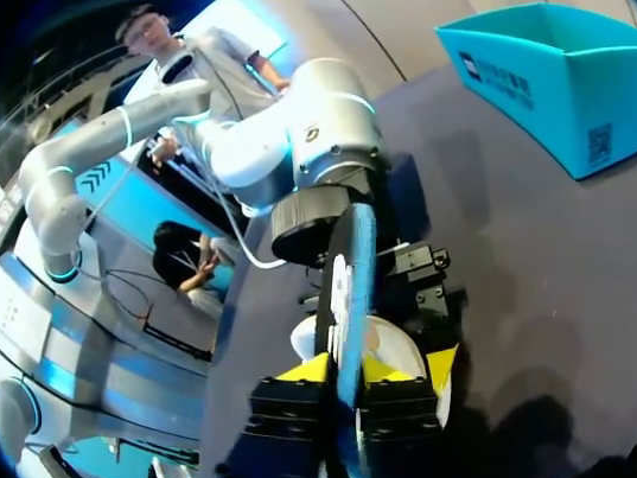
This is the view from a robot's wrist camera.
proximity winner pixel (221, 416) vs pixel (252, 141):
pixel (252, 141)
pixel (553, 323) vs pixel (511, 153) farther:
pixel (511, 153)
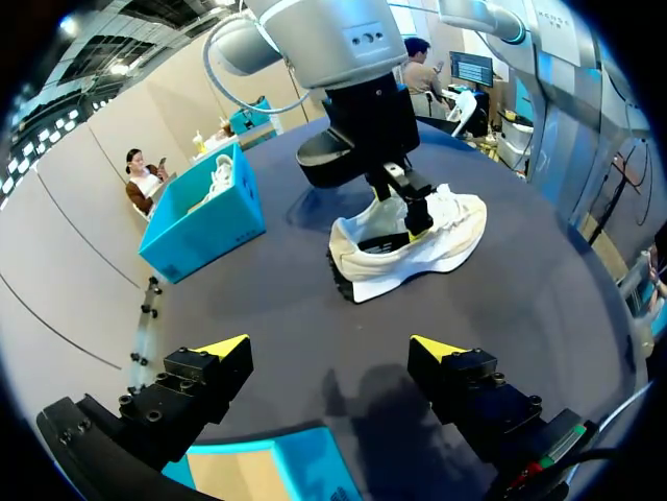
proximity winner pixel (355, 314) vs pixel (404, 72):
pixel (355, 314)
pixel (278, 356) vs pixel (424, 347) farther:
pixel (278, 356)
